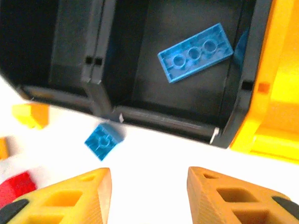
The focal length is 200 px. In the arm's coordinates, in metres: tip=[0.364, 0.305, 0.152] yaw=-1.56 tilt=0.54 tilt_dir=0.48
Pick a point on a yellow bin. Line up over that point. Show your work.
Yellow bin: at (284, 82)
Spot straight below the gripper: (179, 135)
Offset right in the image ≈ 0.102 m
Offset up in the image ≈ 0.054 m
Image right, in the arm's axes = (cos(yaw), sin(yaw)) = (cos(-1.56), sin(-1.56)) = (0.011, -1.000)
Image up, in the arm's axes = (-sin(yaw), cos(yaw)) = (1.000, 0.011)
Move = offset right × image right + offset up × image up = 0.102 × (0.011, -1.000) + 0.054 × (1.000, 0.011) = (0.055, -0.101) m
New position = tip + move = (0.364, 0.305) + (0.055, -0.101) = (0.419, 0.204) m
Distance to move = √(0.055² + (-0.101)²) = 0.115 m
Lined up to begin with (within 0.02 m)? 0.115 ≥ 0.02, so no
